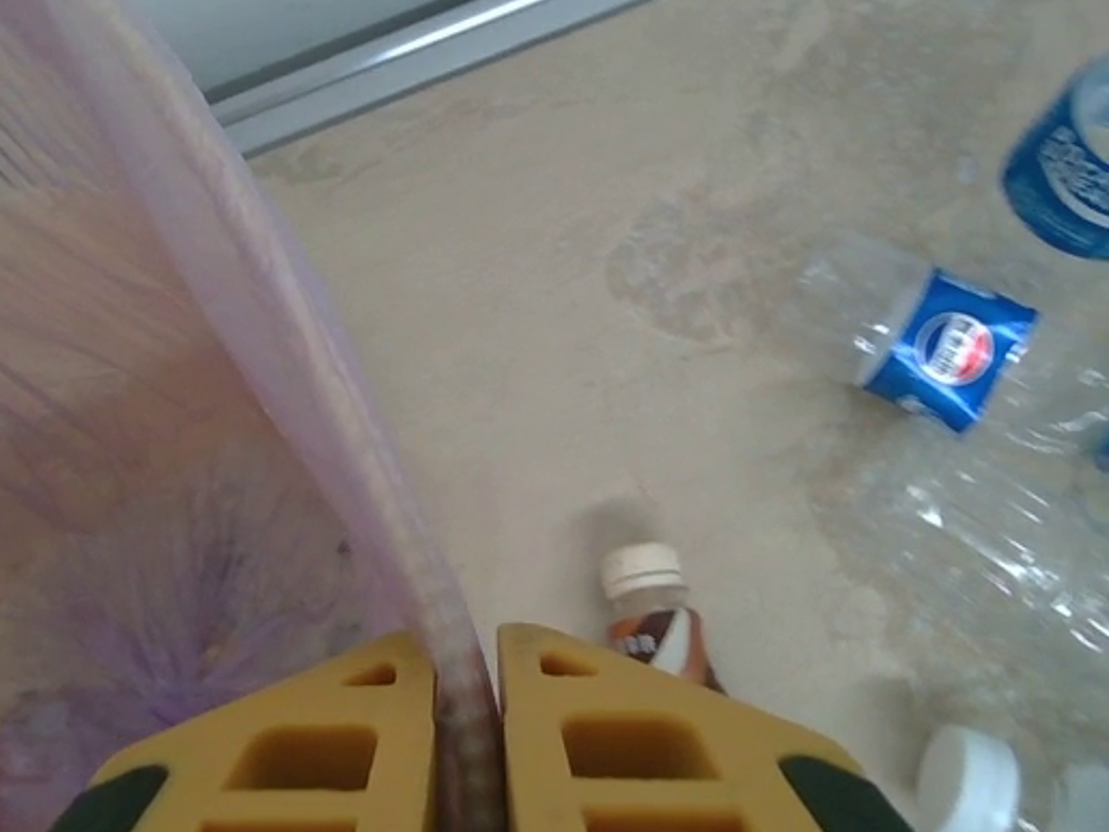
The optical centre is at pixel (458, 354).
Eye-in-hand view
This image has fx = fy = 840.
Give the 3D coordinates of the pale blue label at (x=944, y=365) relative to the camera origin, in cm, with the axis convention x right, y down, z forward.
(18.9, 0.4, 32.5)
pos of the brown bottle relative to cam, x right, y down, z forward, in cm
(7.6, 10.5, 32.2)
